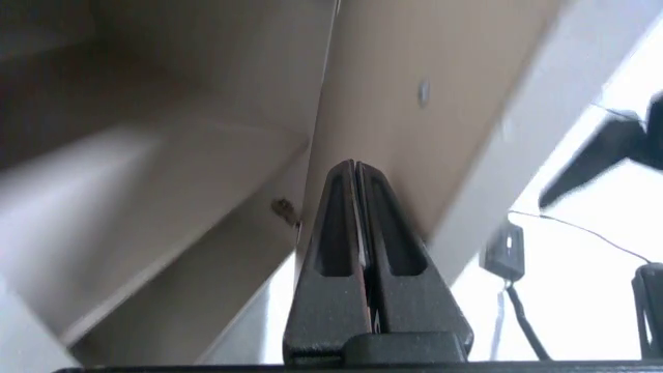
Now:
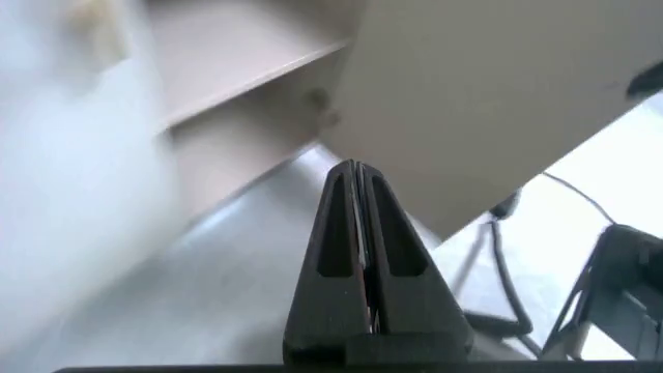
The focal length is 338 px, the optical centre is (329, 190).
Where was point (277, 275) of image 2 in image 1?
out of view
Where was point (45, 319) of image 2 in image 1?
out of view
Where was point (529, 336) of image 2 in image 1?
out of view
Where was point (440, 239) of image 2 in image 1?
hidden
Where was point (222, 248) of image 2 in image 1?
out of view
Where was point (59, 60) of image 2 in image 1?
out of view
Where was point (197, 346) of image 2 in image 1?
out of view
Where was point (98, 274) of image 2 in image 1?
out of view
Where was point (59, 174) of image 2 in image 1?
out of view
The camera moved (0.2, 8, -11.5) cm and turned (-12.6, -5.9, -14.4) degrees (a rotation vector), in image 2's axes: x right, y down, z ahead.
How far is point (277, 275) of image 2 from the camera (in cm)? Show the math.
Match in image 1: out of view, so can't triangulate
Estimated depth ≈ 77.6 cm
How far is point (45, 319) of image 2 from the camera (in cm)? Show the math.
Match in image 1: out of view, so can't triangulate
Estimated depth ≈ 49.8 cm
